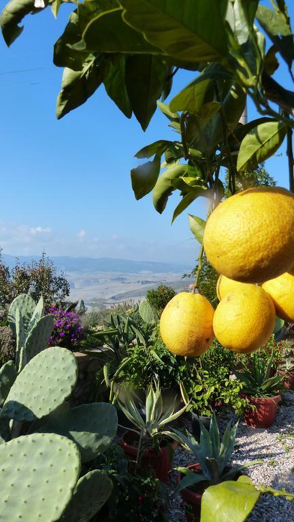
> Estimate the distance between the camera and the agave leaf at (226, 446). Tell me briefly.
Approximately 6.4 feet.
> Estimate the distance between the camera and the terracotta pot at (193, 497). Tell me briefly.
Approximately 5.8 feet.
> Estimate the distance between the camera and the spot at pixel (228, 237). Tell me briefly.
Approximately 2.1 feet.
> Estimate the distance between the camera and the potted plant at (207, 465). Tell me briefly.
Approximately 6.1 feet.
